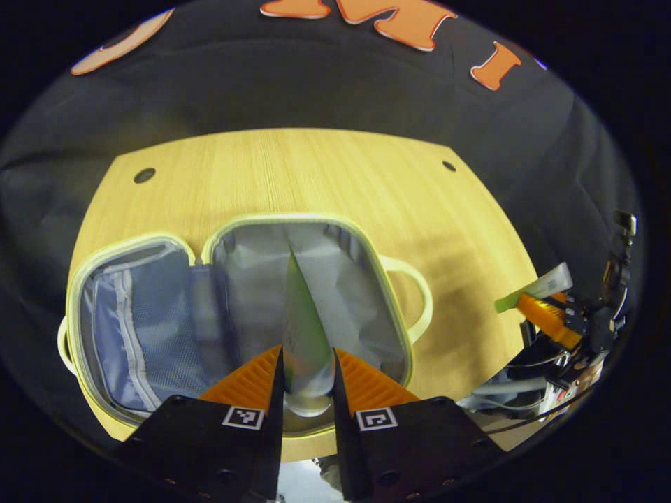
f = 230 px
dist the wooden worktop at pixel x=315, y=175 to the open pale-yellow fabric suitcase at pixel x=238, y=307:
33 cm
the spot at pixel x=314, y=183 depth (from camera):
42 cm
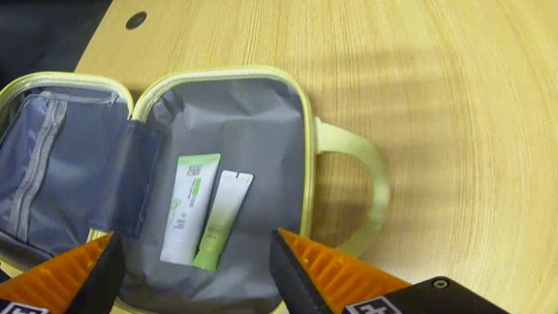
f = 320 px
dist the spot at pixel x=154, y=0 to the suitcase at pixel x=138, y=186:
49 cm
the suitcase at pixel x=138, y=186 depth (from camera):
34 cm
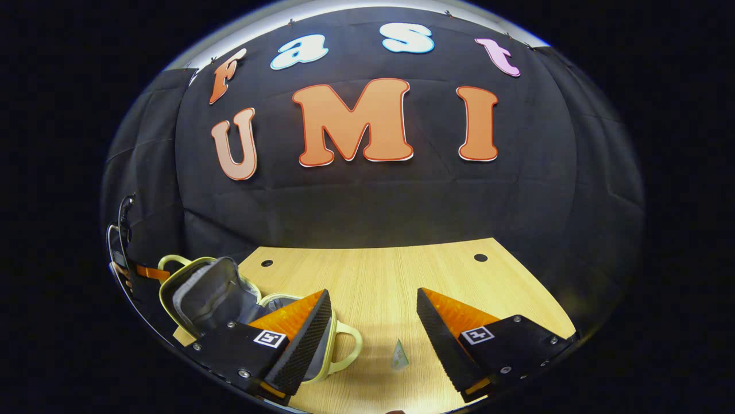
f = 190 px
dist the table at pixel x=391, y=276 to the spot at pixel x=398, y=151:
46 cm
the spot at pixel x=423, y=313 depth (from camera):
13 cm
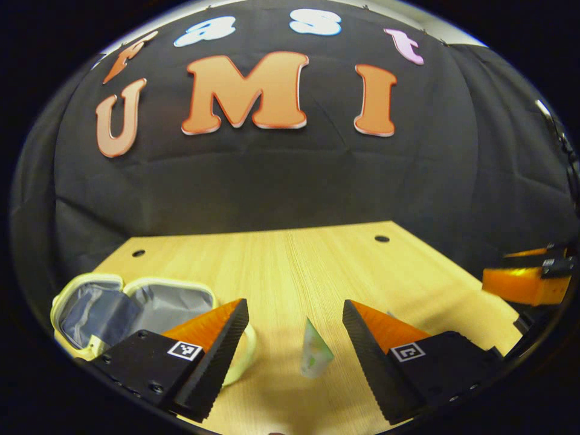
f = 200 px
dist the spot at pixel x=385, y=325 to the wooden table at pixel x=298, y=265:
39 cm
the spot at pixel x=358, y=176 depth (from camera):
57 cm
